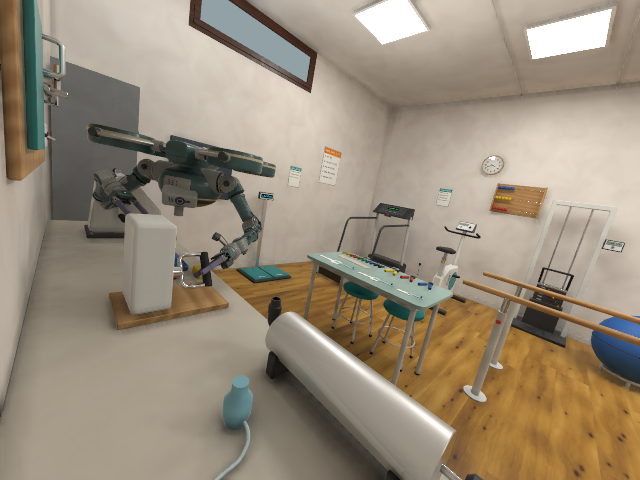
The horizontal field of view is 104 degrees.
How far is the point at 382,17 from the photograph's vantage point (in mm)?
2682

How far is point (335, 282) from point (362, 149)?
2.72 metres

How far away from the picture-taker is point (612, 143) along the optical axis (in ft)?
10.30

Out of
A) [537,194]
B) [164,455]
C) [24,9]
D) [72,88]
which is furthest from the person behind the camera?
[537,194]

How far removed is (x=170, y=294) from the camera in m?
0.74

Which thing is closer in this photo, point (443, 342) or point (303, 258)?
point (443, 342)

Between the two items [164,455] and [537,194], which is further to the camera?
[537,194]

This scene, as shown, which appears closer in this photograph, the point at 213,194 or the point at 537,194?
the point at 213,194

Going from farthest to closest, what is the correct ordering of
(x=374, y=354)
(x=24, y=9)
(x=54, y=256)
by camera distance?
1. (x=374, y=354)
2. (x=54, y=256)
3. (x=24, y=9)

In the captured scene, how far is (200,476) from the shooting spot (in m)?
0.38

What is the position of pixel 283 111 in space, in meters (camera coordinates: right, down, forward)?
(-0.516, -1.816, 3.558)

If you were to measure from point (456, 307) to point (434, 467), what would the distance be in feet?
12.99

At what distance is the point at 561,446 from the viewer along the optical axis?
5.316 ft

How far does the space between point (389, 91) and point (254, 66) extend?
252.1cm

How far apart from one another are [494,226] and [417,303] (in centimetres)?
332.2

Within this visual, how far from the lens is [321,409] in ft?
1.75

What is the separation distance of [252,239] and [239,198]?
0.24 m

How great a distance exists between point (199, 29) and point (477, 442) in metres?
4.24

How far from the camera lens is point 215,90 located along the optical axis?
114.14 inches

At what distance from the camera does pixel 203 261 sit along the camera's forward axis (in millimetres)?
870

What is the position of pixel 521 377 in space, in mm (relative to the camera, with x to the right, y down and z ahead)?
(1834, 1251, 2292)

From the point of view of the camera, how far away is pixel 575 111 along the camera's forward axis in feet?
11.04

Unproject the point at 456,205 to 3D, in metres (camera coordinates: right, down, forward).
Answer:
(2.383, -0.602, 4.396)
